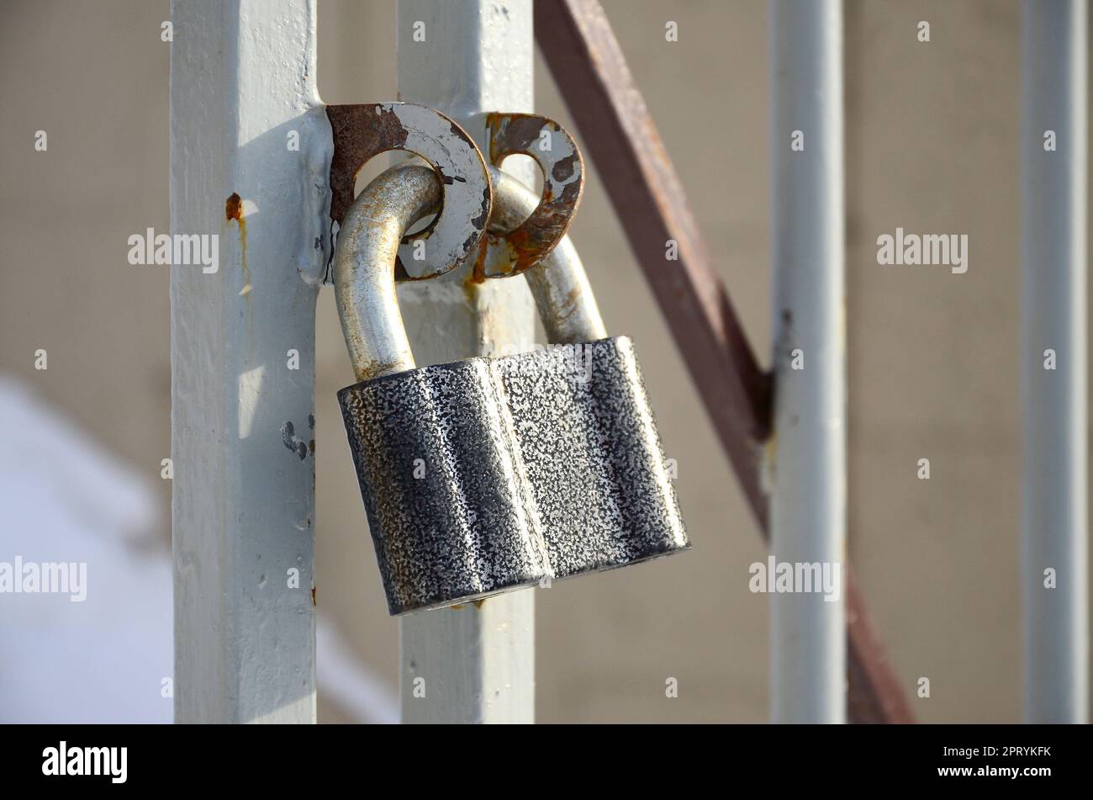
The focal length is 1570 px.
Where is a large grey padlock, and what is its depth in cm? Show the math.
Position in the image: (425, 428)
Edge pixels: (363, 193), (471, 599)
Span in the image = sqrt((471 - 363)^2 + (599 - 193)^2) = 420 px
Actual span: about 8.7 cm
Distance = focal length * actual span / span in the image = 1570 * 8.7 / 420 = 32.5 cm
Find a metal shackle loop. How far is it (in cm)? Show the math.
Position in the image: (379, 267)
Edge pixels: (361, 378), (394, 166)
Span in the image = sqrt((394 - 361)^2 + (378 - 166)^2) = 215 px
Actual span: about 4.6 cm
Distance = focal length * actual span / span in the image = 1570 * 4.6 / 215 = 33.6 cm
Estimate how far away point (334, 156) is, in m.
0.350
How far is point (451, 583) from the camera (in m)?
0.322
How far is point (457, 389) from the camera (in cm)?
32.5
